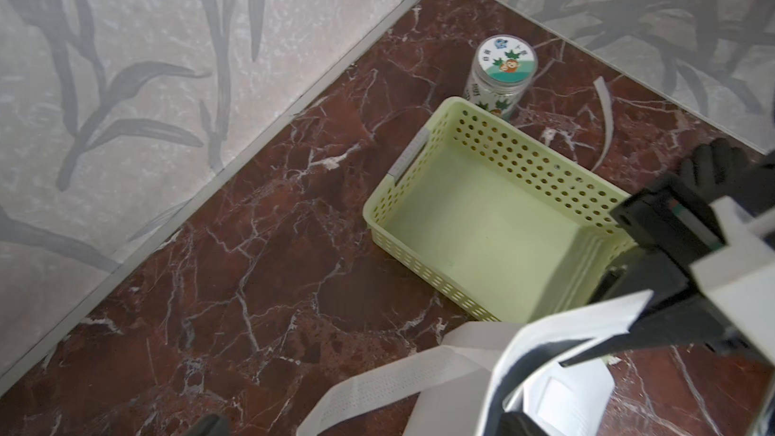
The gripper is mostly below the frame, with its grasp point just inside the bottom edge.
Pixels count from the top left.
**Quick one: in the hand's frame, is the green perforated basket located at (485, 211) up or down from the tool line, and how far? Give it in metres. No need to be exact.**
0.08 m down

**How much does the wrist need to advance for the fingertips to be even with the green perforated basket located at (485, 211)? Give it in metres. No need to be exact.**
0.37 m

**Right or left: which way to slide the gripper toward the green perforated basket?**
right

